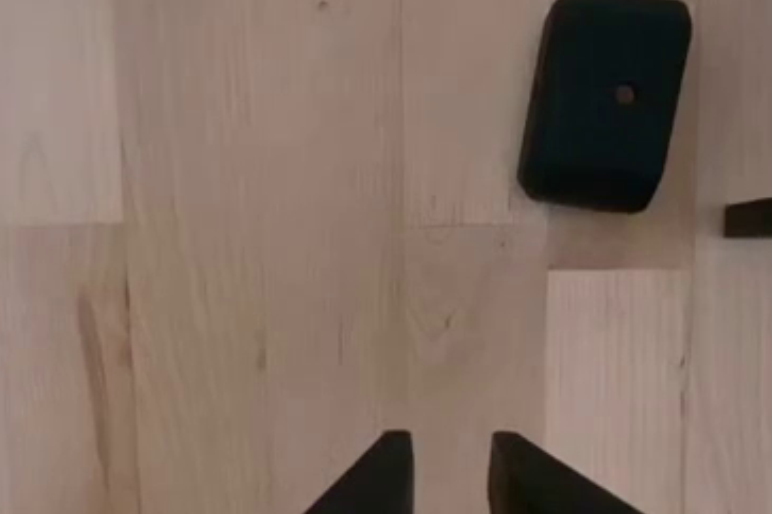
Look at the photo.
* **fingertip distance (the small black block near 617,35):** 0.15 m.
